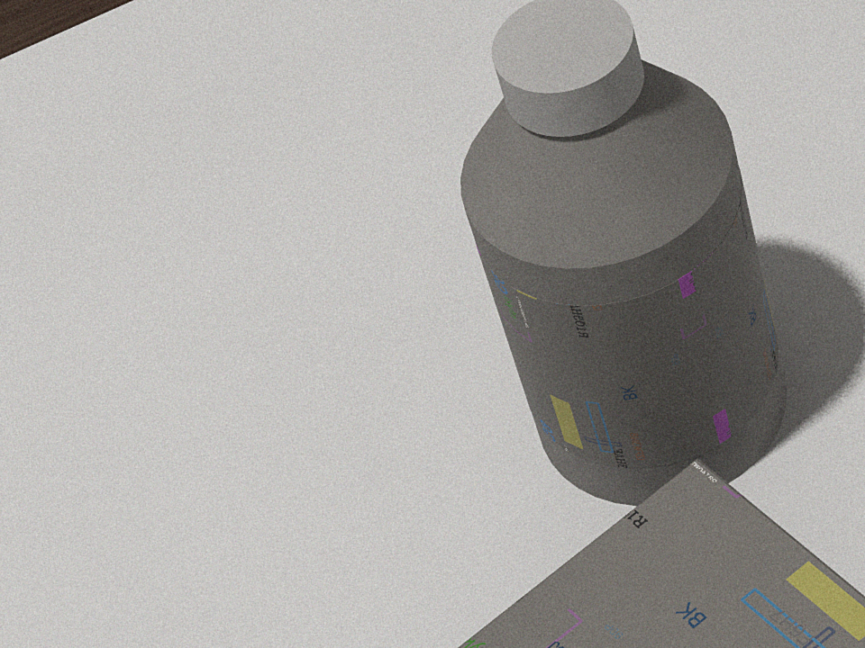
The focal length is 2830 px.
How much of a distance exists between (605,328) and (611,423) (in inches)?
1.32

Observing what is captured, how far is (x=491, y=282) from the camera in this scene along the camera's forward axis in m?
0.63

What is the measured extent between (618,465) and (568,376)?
32mm

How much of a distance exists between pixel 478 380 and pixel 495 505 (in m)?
0.04

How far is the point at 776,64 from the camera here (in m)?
0.74

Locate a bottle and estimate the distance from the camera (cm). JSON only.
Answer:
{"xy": [621, 256], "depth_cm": 59.5}

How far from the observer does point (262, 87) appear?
78.3 cm

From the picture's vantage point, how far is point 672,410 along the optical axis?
63.4 centimetres

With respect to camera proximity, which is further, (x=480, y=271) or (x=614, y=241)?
(x=480, y=271)

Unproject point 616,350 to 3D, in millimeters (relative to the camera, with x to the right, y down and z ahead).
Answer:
(40, 6, 617)

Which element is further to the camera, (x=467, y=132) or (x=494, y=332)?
(x=467, y=132)

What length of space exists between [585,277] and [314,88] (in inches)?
7.79

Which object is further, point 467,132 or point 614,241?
point 467,132

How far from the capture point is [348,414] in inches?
27.52

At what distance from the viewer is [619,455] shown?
0.65 metres

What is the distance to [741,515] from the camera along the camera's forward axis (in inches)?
24.29

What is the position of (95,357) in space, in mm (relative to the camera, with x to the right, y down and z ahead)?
(-87, 9, 731)

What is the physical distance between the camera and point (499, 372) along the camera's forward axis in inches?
27.43
